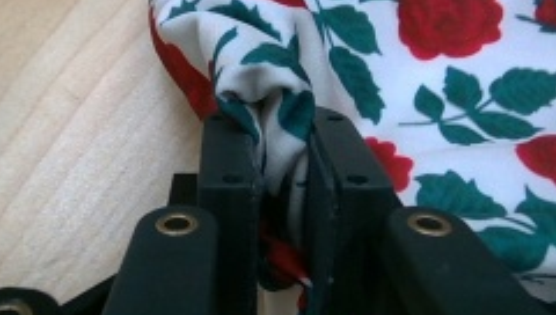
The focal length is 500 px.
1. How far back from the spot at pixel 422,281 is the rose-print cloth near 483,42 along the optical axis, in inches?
2.9 inches
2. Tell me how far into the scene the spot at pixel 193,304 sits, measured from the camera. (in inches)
2.2 inches
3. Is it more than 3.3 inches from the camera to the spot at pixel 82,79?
yes
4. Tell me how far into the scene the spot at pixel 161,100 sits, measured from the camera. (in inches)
5.3 inches
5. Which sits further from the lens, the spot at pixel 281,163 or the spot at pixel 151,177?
the spot at pixel 151,177
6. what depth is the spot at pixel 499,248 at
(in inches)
3.6 inches
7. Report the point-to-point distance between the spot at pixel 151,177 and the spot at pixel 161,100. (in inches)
0.9 inches
